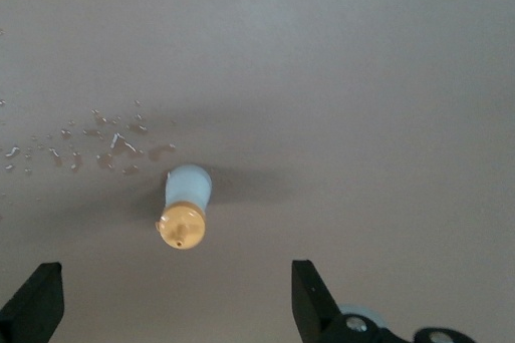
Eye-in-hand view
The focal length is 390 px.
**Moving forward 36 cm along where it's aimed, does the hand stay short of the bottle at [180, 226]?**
No

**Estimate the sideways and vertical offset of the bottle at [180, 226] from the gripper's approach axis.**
Left: 1.4 cm, then down: 9.0 cm

